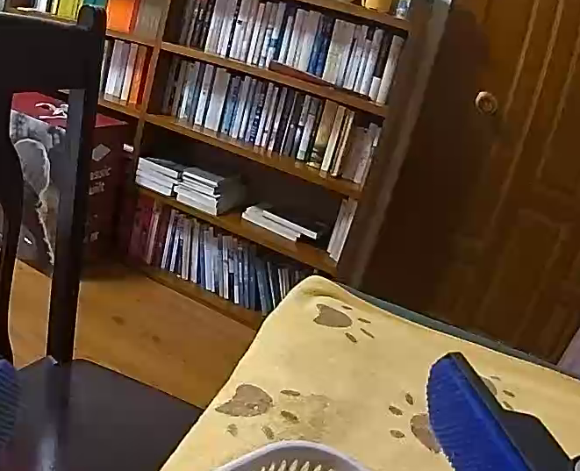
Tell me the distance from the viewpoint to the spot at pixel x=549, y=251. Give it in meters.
1.66 metres.

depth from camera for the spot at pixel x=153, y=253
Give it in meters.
1.95 metres.

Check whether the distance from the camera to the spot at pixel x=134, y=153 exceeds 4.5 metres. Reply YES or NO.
NO.

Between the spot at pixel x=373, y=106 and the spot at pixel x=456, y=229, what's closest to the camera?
The spot at pixel x=373, y=106.

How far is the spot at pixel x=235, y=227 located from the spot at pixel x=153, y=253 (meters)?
0.38 metres.

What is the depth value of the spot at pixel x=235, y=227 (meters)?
1.78 metres.

